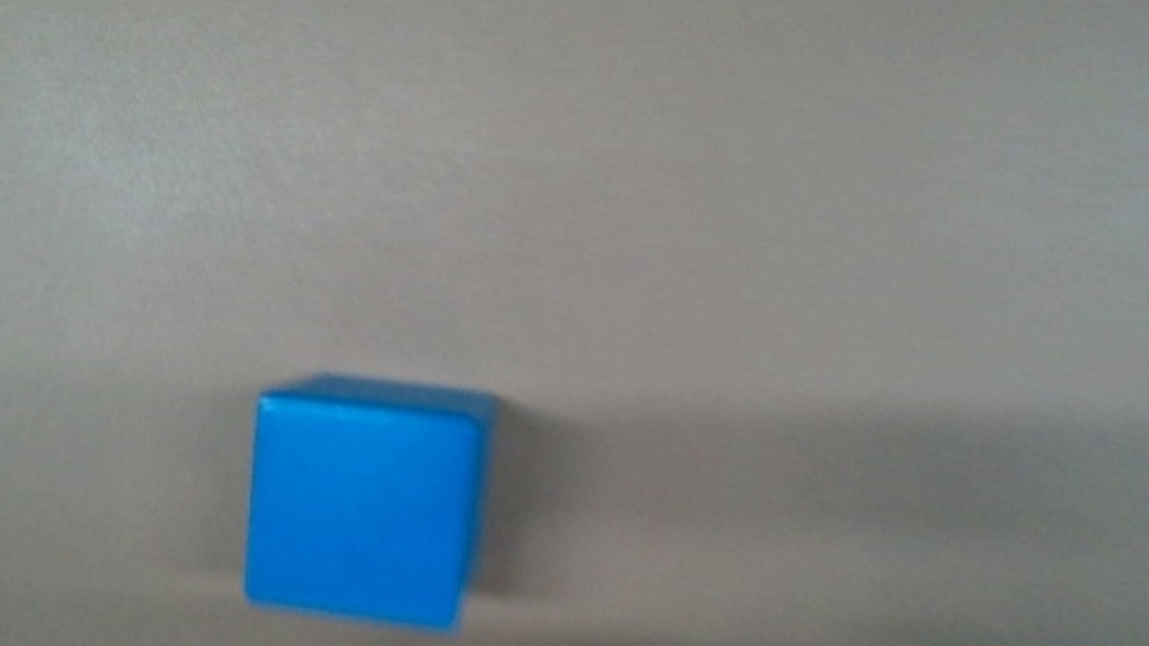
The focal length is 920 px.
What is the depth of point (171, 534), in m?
0.263
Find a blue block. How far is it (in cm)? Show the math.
Pixel: (369, 482)
Edges: (253, 485), (480, 513)
Span in the image = √((480 - 253)² + (513 - 485)²) = 229 px
True span ≈ 5.2 cm
Distance from the camera = focal length · true span / span in the image = 920 · 5.2 / 229 = 20.9 cm
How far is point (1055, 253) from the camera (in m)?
0.235
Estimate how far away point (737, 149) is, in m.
0.238
